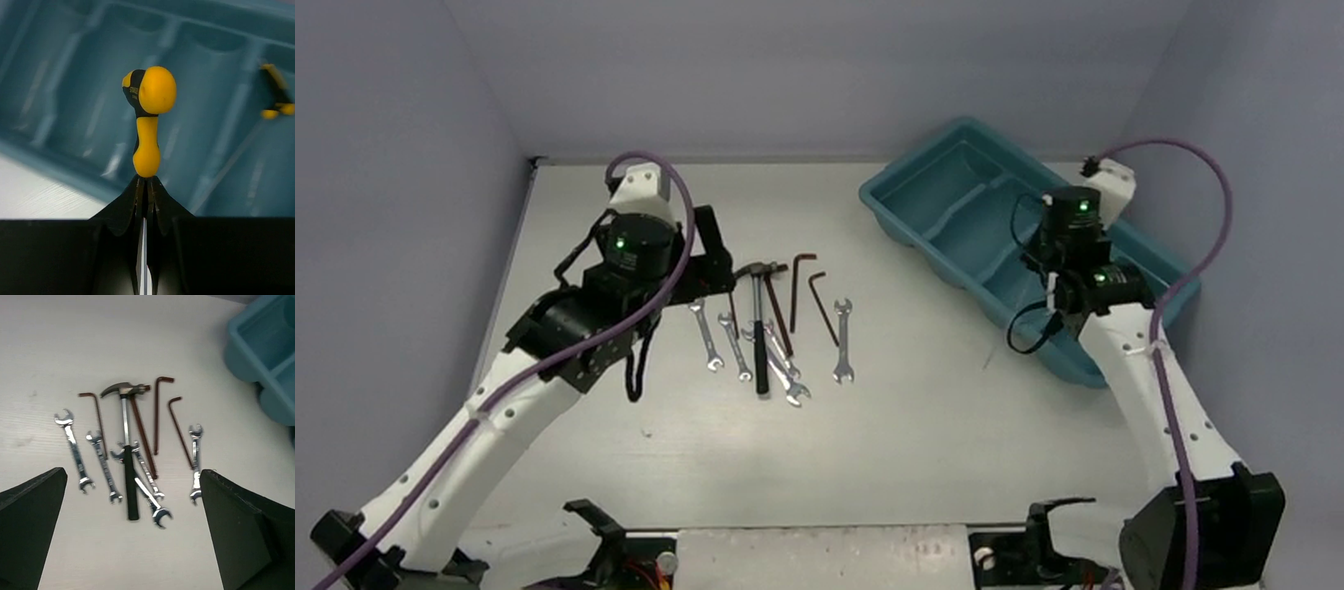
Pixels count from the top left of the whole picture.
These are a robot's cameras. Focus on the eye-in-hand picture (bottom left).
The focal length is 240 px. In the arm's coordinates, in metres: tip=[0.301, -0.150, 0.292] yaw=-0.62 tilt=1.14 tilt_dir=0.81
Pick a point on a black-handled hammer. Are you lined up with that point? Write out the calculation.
Black-handled hammer: pixel (126, 480)
Where the gripper would land, going straight down: (92, 493)
Error right in the image ≈ 0.054 m
Error up in the image ≈ 0.023 m
Image right, in the arm's axes = (cos(yaw), sin(yaw)) = (cos(-0.62), sin(-0.62)) = (0.814, -0.581)
Image up, in the arm's axes = (-sin(yaw), cos(yaw)) = (0.581, 0.814)
Move = error right * image right + error up * image up = 0.054 * (0.814, -0.581) + 0.023 * (0.581, 0.814) = (0.057, -0.013) m
Target = tip + move = (0.301, -0.150) + (0.057, -0.013) = (0.358, -0.163) m
Length of the move = sqrt(0.057^2 + (-0.013)^2) = 0.058 m
Lined up (within 0.02 m)? 0.058 >= 0.02, so no
